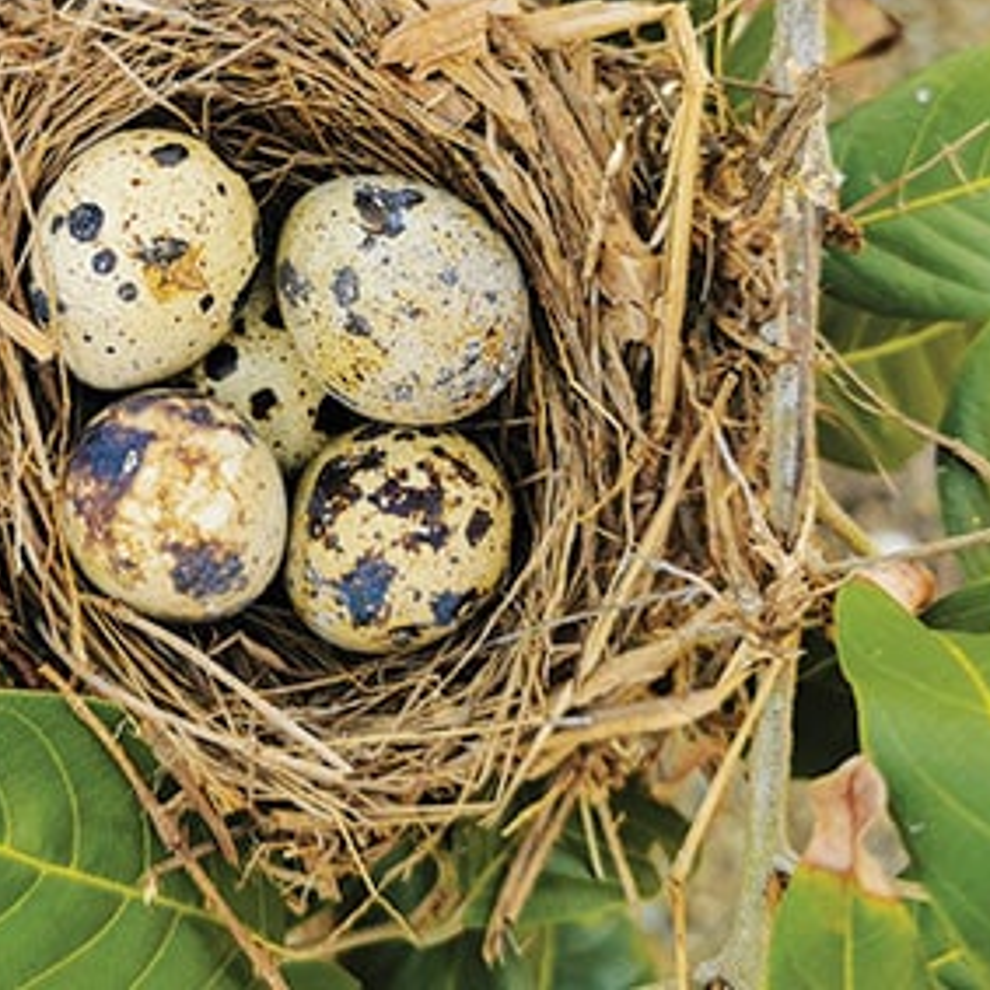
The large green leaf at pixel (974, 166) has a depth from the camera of 39 cm.
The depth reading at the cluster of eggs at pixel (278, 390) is 43 cm.
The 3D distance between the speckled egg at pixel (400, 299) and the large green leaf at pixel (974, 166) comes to 7 cm.
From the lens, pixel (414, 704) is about 40 cm away.
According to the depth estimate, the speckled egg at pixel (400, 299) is 39 cm from the camera.
